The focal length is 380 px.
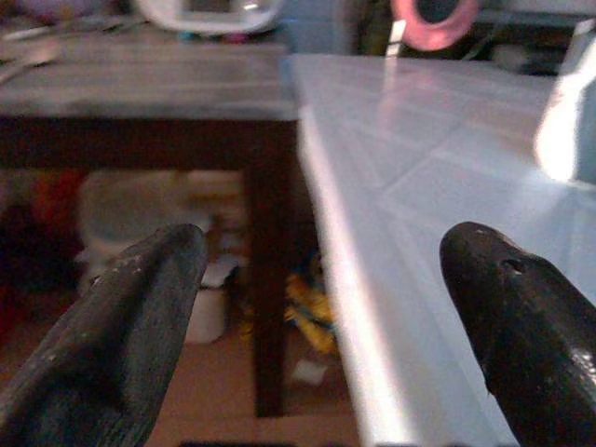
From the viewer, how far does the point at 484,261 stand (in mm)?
80

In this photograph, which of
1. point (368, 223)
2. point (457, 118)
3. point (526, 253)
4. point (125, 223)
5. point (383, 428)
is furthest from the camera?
point (125, 223)

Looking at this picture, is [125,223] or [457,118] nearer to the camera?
[457,118]

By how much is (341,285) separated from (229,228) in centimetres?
77.4

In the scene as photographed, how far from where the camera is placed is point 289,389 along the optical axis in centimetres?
85.3

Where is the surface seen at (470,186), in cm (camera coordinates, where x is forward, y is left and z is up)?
(25.3, -11.3, 2.4)

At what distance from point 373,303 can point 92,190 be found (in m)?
0.925

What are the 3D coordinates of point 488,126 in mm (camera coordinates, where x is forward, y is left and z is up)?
(350, -173, 90)

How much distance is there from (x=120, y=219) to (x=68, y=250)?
265 millimetres

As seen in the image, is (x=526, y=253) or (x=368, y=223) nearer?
(x=526, y=253)

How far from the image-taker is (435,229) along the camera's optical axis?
8.32 inches

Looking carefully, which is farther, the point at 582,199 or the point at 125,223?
the point at 125,223

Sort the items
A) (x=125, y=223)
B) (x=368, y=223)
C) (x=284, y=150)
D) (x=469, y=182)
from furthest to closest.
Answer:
(x=125, y=223) → (x=284, y=150) → (x=469, y=182) → (x=368, y=223)

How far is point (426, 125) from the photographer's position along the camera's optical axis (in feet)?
1.123

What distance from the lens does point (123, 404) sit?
6.2 centimetres

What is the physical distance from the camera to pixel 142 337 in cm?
6.6

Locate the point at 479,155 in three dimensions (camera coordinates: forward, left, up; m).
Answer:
(0.293, -0.138, 0.052)

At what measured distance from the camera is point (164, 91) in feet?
1.388

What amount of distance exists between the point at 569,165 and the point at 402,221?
153 millimetres

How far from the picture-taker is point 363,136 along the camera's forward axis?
315 mm

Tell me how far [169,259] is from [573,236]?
0.226 meters

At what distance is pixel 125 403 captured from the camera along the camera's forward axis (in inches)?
2.46

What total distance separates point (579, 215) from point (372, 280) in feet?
0.499
